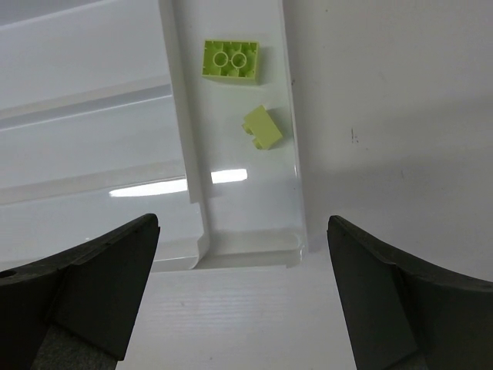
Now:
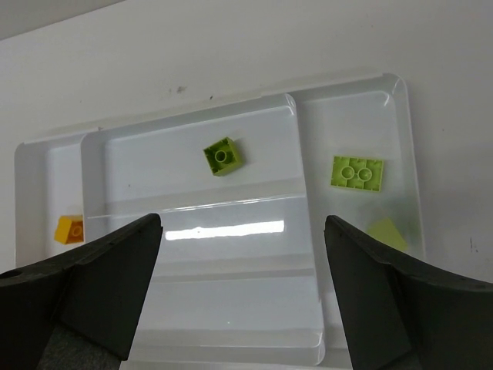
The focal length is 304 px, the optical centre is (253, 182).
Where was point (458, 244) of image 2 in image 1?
[340, 135]
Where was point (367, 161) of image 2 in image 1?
[241, 45]
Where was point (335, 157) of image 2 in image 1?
[206, 42]
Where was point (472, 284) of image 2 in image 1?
on the gripper
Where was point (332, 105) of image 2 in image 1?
out of view
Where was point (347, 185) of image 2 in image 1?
[221, 73]
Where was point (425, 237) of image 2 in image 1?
[308, 130]
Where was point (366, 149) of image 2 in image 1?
[246, 36]
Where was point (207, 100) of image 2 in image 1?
out of view
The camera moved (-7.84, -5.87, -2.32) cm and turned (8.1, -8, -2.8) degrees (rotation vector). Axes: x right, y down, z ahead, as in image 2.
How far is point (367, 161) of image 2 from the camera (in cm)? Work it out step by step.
Same point in image 1: (241, 45)
Lens distortion: small
Without the rotation = (241, 45) rotated by (-8.1, 8, 2.8) degrees = (289, 94)
Parallax in x = 289 - 367 = -78 px
Pixels from centre = 289 - 253 = 36 px
Depth = (focal length × move right - pixels from centre × move ahead) / parallax = (304 × (-7.84) - 36 × (-2.32)) / (-78) = (-2383.36 - (-83.52)) / (-78) = -2299.84 / (-78) = 29.5 cm
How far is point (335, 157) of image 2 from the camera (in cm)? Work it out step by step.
Same point in image 1: (206, 42)
Lens distortion: small
Without the rotation = (206, 42) rotated by (-8.1, 8, 2.8) degrees = (256, 91)
Parallax in x = 256 - 335 = -79 px
Pixels from centre = 256 - 253 = 3 px
Depth = (focal length × move right - pixels from centre × move ahead) / parallax = (304 × (-7.84) - 3 × (-2.32)) / (-79) = (-2383.36 - (-6.96)) / (-79) = -2376.4 / (-79) = 30.1 cm
